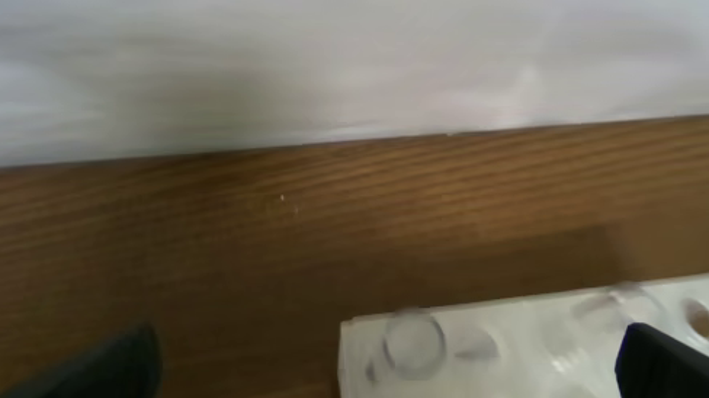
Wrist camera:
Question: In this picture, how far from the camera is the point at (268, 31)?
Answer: The depth of the point at (268, 31) is 23.3 cm.

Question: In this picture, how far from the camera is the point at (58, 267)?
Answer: The depth of the point at (58, 267) is 26.5 cm.

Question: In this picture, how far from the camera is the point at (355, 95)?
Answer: The depth of the point at (355, 95) is 27.7 cm.

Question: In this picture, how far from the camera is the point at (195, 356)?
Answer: The depth of the point at (195, 356) is 24.5 cm.

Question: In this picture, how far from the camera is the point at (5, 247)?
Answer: The depth of the point at (5, 247) is 27.0 cm.

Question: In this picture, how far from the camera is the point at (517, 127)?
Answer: The depth of the point at (517, 127) is 32.0 cm.

